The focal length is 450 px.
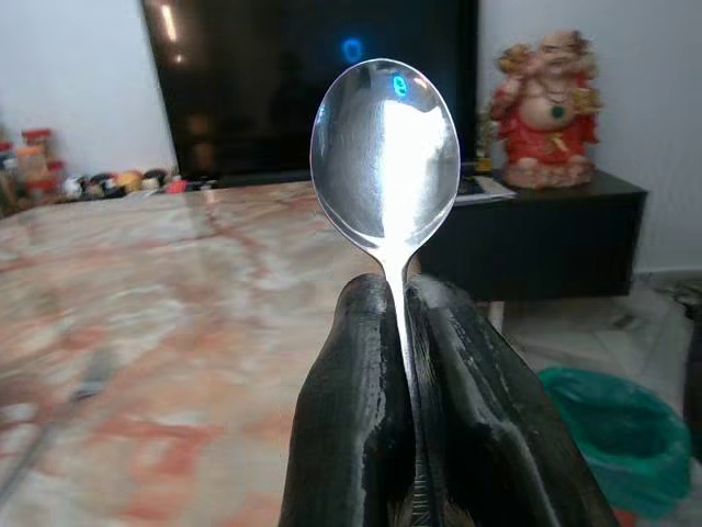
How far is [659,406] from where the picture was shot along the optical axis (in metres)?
0.91

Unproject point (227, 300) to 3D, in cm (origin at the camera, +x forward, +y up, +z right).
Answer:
(46.6, -4.1, -13.2)

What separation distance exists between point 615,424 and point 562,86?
38.14 inches

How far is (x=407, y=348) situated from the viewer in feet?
0.27

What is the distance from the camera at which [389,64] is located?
0.407ft

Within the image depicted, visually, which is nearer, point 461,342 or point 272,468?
point 461,342

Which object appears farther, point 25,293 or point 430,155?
point 25,293

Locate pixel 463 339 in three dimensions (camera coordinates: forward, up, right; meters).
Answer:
(0.070, -0.012, 0.018)

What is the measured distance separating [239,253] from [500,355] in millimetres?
560

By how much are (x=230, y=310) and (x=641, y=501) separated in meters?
0.88

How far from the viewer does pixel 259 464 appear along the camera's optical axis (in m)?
0.26

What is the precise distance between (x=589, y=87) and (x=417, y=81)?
1.52 meters

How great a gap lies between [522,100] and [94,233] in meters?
1.24

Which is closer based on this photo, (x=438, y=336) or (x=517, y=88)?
(x=438, y=336)

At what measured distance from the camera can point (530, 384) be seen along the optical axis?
63 mm

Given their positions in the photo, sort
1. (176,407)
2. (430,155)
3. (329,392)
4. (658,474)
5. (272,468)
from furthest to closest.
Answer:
(658,474), (176,407), (272,468), (430,155), (329,392)

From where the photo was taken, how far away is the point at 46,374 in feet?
1.22

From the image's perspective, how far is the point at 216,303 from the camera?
46.1cm

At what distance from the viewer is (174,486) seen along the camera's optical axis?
0.25 metres

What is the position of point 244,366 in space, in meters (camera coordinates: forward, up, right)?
(0.353, -0.084, -0.087)

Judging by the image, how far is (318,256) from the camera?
556 millimetres

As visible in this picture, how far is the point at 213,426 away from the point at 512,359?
0.889 ft

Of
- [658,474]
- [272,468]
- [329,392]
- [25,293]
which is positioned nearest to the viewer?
[329,392]
